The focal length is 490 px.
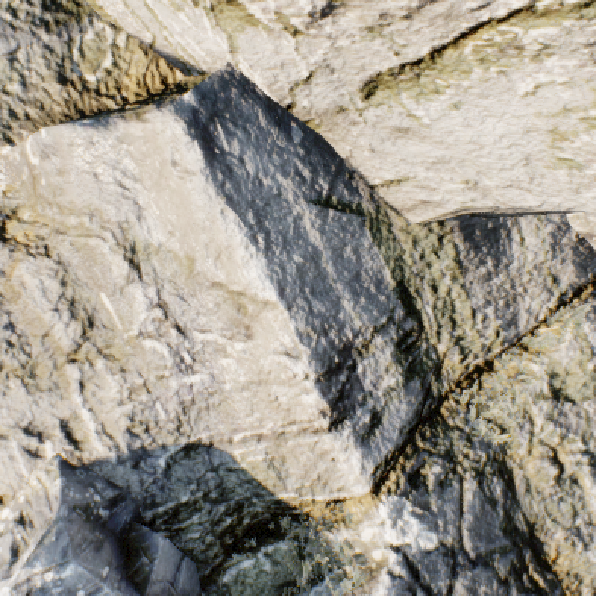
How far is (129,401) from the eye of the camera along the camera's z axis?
652 centimetres

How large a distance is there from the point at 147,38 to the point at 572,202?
16.8 feet

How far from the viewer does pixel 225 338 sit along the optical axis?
234 inches

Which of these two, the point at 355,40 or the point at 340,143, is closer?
the point at 355,40

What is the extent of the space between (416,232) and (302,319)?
1941mm

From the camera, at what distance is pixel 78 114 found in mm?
5682

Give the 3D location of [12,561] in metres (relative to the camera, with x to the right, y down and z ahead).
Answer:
(-3.21, 2.89, 5.81)

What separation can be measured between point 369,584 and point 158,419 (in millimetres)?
3390

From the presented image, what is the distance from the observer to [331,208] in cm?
583

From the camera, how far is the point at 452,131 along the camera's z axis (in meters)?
4.97

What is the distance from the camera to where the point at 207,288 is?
18.8 feet

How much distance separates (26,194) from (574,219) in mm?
7163

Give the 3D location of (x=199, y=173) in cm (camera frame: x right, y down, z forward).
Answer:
(-109, -138, 513)

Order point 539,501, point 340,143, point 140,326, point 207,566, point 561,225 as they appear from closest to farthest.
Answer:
point 340,143, point 140,326, point 561,225, point 207,566, point 539,501

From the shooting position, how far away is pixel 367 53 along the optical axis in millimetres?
4510

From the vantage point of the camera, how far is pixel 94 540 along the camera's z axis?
6148 mm

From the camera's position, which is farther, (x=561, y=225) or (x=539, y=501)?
(x=539, y=501)

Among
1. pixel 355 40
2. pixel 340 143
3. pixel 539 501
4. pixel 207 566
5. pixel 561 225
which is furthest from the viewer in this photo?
pixel 539 501

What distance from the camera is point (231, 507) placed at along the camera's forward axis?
276 inches

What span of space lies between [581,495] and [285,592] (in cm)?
448

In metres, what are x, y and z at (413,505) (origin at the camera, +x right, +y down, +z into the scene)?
(1.47, 2.62, 6.89)

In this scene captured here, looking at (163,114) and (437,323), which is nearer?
(163,114)

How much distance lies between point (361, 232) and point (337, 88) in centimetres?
182
